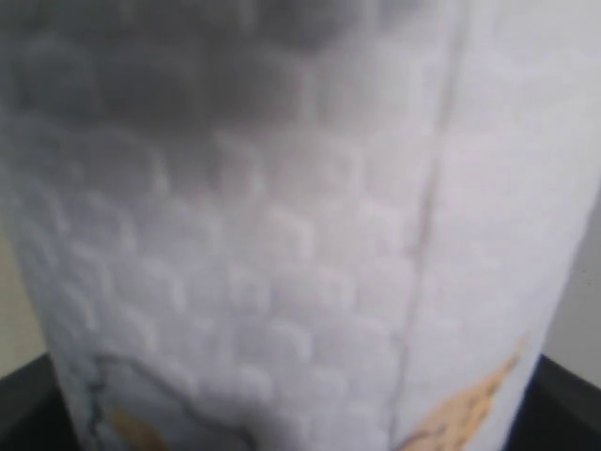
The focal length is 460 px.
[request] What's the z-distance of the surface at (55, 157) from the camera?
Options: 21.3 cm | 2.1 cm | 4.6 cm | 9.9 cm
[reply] 4.6 cm
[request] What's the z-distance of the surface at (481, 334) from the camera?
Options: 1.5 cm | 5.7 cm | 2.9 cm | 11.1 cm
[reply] 5.7 cm
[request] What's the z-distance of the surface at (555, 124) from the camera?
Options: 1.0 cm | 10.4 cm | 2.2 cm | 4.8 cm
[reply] 4.8 cm
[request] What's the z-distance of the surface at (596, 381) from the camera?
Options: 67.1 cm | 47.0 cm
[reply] 47.0 cm
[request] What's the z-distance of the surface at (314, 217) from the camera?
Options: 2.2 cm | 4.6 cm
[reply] 4.6 cm
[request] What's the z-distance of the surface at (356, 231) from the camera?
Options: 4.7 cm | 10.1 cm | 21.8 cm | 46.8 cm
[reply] 4.7 cm
